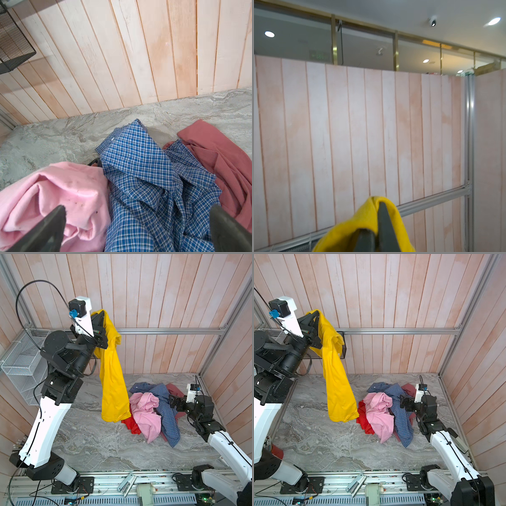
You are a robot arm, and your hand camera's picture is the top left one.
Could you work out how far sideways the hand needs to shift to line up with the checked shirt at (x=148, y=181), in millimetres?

right by 19 mm

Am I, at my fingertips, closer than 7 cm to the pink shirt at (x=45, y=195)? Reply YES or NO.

NO

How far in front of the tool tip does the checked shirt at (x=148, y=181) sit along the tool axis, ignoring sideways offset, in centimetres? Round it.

11 cm

